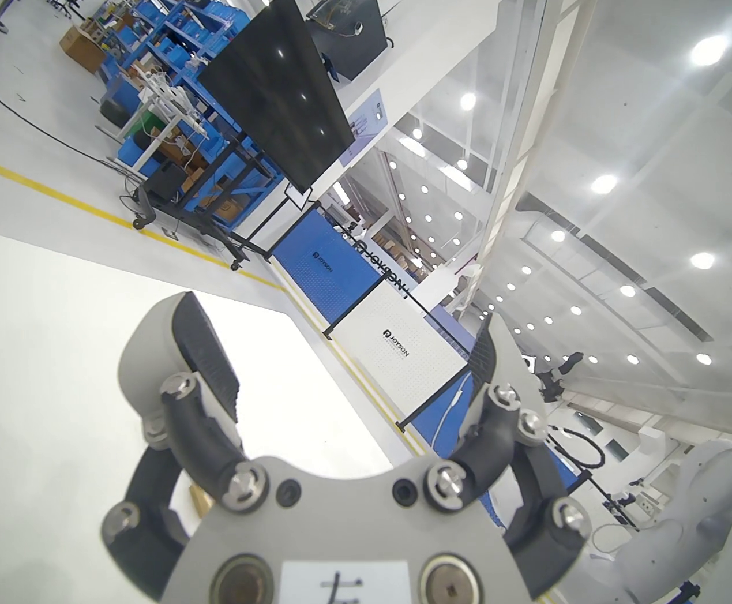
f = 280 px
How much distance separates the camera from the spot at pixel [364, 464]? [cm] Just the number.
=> 60.7
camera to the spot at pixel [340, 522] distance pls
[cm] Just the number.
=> 7.2
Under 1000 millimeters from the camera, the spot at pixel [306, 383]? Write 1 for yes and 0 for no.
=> 1
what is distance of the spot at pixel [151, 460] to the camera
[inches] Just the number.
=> 3.7
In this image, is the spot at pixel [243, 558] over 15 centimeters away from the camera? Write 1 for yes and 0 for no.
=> 0
